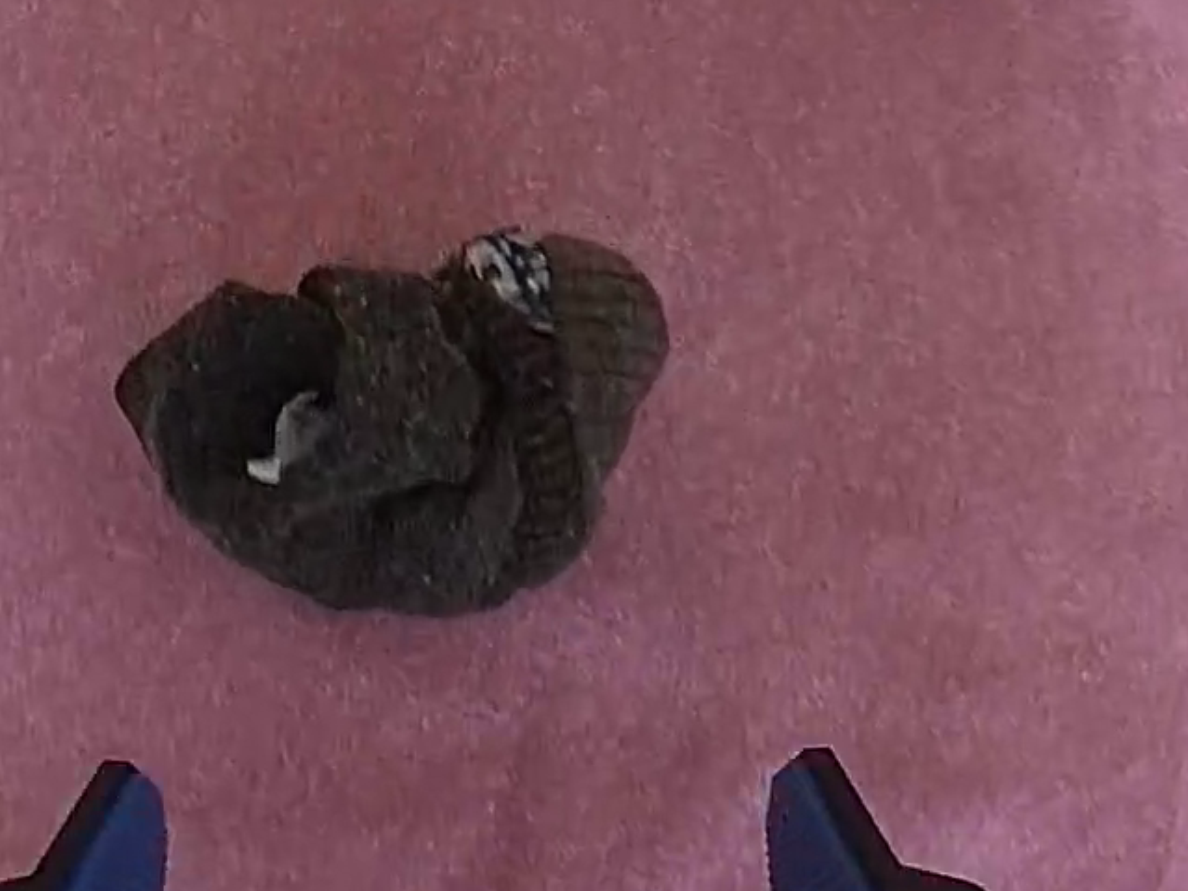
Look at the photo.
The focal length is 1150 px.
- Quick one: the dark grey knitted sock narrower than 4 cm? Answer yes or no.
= No
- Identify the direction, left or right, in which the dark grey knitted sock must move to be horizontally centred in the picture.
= right
